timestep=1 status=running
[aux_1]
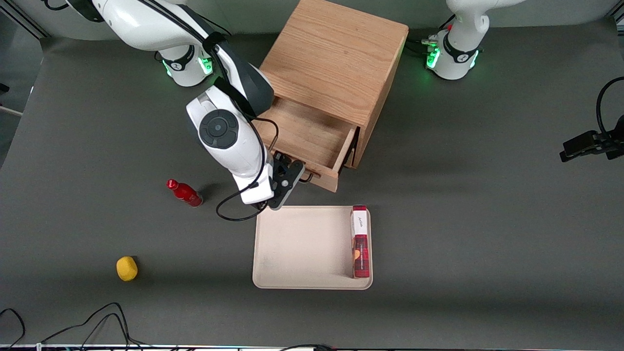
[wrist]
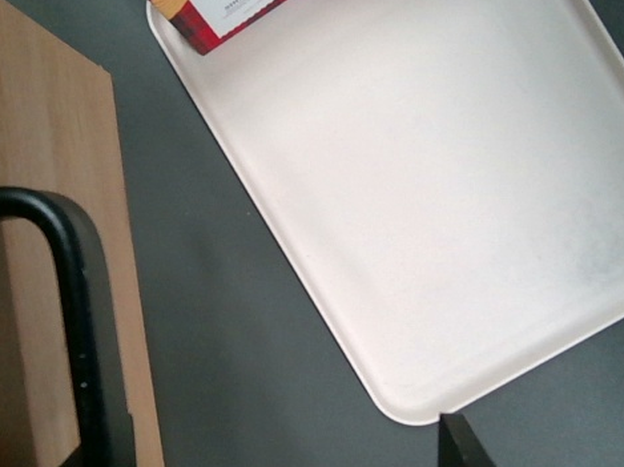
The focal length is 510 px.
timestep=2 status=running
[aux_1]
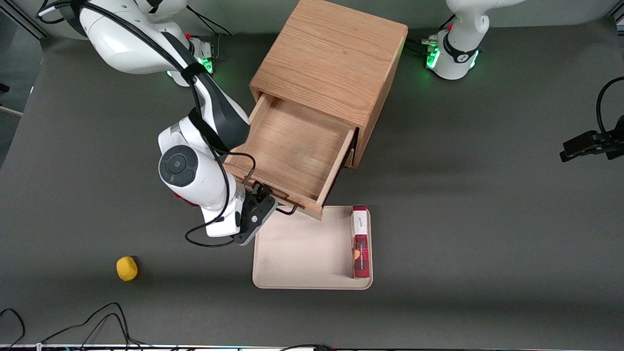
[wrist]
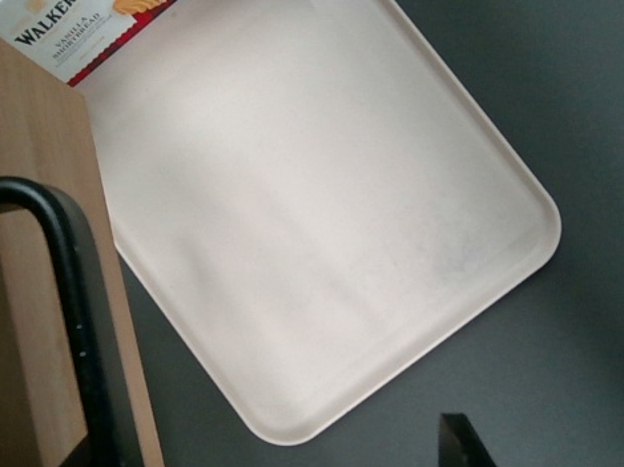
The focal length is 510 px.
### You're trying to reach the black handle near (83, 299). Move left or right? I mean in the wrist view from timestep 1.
left

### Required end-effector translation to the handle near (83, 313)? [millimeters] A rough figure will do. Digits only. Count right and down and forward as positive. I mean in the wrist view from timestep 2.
-43, -43, -33

